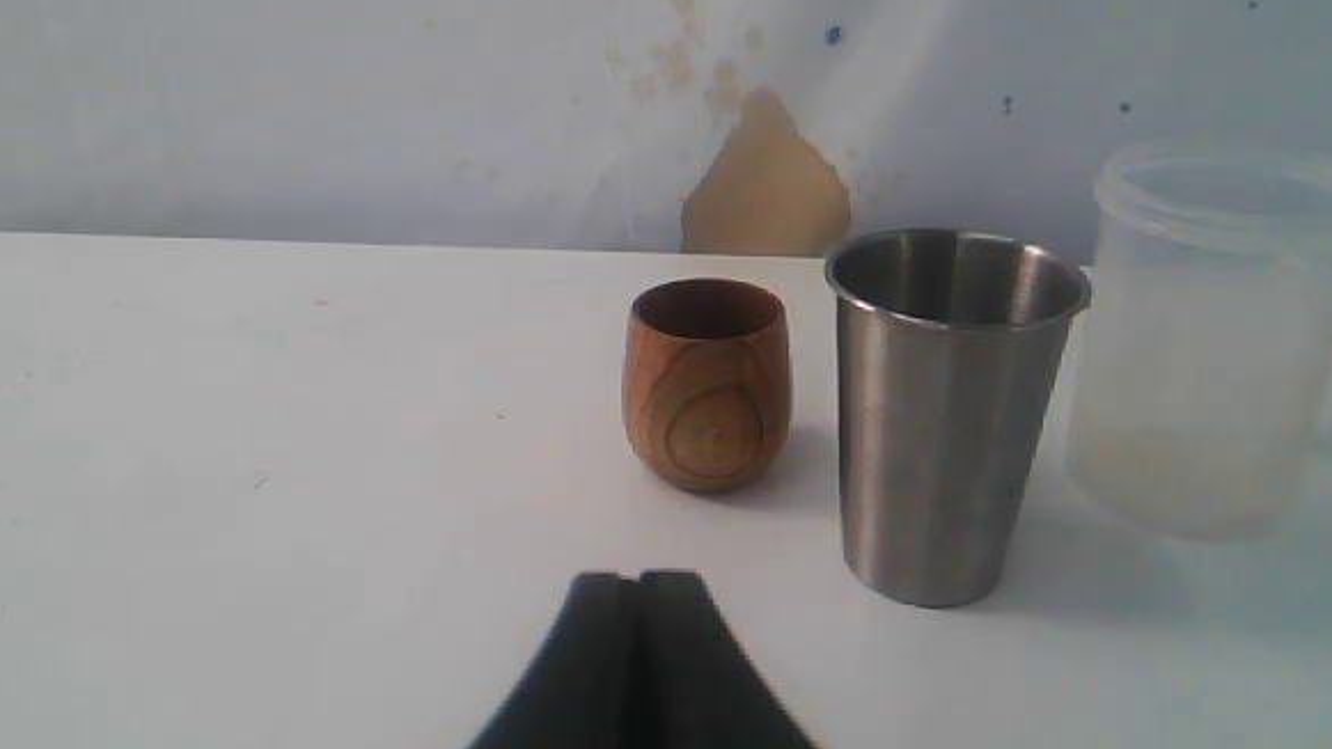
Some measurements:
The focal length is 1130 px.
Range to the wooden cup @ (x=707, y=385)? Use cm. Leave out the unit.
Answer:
46.0
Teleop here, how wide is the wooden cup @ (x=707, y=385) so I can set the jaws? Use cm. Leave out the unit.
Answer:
7.1
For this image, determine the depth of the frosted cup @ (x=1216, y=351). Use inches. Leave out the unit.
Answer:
16.9
